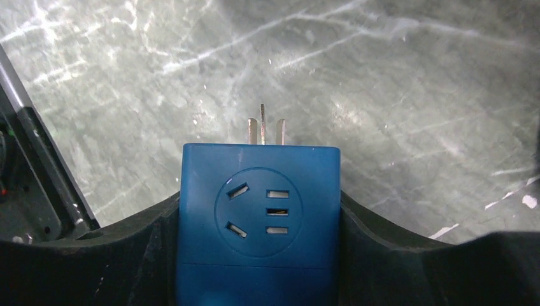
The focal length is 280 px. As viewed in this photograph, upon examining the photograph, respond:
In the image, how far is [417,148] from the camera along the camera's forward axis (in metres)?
0.163

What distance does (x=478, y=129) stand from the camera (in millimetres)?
156

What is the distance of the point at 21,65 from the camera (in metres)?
0.244

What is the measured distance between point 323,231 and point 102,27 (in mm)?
238

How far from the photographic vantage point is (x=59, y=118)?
0.233 metres

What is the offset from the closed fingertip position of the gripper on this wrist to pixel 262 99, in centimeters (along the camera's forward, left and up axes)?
(3.8, 0.3, 5.4)

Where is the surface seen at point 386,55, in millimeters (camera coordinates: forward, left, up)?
(168, -68, 59)

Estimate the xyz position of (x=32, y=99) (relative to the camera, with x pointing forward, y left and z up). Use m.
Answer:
(0.240, 0.214, 0.046)

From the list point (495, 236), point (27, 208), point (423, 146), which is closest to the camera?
point (495, 236)

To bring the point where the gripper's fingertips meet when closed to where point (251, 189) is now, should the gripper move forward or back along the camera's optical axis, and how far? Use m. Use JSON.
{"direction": "back", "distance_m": 0.051}

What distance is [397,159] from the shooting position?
166 millimetres

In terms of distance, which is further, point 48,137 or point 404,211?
point 48,137

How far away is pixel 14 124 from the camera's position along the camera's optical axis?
0.776ft

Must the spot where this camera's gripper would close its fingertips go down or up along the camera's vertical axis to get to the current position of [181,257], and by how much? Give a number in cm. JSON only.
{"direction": "down", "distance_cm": 1.9}

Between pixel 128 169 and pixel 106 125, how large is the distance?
42mm

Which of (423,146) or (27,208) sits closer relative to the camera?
(423,146)

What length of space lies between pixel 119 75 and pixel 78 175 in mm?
90

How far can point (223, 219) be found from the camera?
9.8 centimetres

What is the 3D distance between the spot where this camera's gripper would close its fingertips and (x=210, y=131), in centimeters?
7.1

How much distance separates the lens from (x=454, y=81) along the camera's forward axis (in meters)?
0.159

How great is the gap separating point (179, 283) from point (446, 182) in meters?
0.150

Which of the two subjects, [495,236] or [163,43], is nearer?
[495,236]

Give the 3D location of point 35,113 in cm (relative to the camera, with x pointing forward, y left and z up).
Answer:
(24.0, 21.0, 3.3)

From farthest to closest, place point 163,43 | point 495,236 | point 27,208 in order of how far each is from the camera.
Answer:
1. point 27,208
2. point 163,43
3. point 495,236

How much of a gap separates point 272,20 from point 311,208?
0.463 feet

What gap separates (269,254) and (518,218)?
0.481 ft

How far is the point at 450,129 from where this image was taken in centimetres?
15.9
